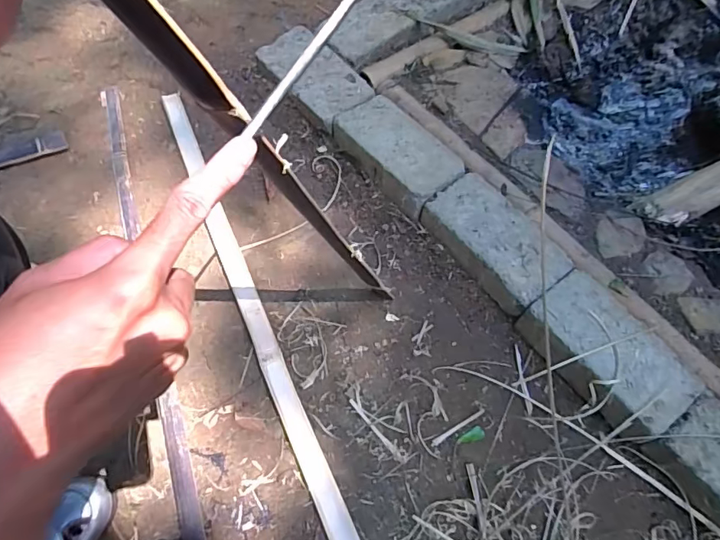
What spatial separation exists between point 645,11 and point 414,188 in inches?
30.42

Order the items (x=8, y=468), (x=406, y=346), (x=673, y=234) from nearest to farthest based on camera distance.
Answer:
(x=8, y=468)
(x=406, y=346)
(x=673, y=234)

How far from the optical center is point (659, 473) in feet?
1.984

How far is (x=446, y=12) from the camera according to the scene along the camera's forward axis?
0.945 meters

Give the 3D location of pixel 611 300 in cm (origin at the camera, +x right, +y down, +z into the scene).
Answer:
(33.8, 4.1, 65.1)

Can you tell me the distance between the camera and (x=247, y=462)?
0.597m

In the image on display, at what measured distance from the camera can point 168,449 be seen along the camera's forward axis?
22.88 inches

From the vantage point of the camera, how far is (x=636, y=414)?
576mm

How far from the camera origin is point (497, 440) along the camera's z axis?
62.6 cm

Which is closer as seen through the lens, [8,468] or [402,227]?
[8,468]

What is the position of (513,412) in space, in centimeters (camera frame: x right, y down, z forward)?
(20.3, 18.9, 64.1)

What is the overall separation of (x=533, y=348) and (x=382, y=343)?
213 mm

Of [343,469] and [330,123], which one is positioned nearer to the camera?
[343,469]

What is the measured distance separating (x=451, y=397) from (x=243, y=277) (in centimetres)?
33.9

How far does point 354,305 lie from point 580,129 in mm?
591

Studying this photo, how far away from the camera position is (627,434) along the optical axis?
582 mm

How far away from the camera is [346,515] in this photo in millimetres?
555

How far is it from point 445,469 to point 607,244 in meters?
0.400

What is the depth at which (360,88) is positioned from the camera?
0.819m

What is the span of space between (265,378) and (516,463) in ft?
1.107

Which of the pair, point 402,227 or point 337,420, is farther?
point 402,227

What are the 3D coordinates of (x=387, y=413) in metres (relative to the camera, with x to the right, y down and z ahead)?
(0.036, 0.188, 0.633)

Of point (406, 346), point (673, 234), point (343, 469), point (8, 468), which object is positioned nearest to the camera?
point (8, 468)
